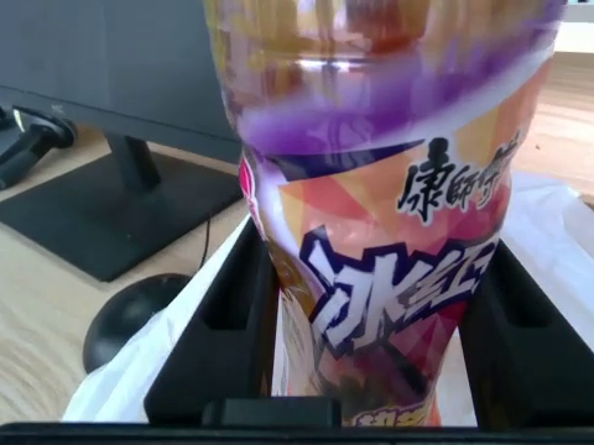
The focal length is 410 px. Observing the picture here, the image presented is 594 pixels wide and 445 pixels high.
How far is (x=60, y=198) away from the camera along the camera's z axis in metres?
0.420

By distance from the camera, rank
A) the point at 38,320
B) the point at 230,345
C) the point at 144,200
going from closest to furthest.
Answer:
the point at 230,345, the point at 38,320, the point at 144,200

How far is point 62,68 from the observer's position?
0.930ft

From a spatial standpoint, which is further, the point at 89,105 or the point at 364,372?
the point at 89,105

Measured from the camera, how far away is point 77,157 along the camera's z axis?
0.512 meters

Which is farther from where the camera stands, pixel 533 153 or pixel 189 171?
pixel 189 171

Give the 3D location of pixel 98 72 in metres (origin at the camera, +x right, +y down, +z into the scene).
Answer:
(-0.122, -0.093, 0.260)

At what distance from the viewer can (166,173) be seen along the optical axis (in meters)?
0.433

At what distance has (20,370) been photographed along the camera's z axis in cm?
26.1

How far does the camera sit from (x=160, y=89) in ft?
0.758

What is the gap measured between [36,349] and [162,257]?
100mm

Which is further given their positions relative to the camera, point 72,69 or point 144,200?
point 144,200

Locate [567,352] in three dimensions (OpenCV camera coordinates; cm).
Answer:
(4.8, 2.3, 6.8)

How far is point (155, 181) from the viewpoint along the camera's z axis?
0.417 metres

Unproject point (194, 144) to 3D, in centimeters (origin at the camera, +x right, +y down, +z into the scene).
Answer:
(-5.6, -4.4, 23.2)

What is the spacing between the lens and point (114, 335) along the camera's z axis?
23.8 cm

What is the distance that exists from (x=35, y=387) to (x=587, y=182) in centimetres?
43.7

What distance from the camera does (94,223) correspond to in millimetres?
373

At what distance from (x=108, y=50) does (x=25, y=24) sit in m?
0.099

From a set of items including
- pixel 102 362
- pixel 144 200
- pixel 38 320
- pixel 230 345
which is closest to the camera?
pixel 230 345

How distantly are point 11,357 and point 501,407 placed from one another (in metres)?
0.298

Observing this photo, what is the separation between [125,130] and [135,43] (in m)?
0.053

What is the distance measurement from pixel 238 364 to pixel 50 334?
0.865ft
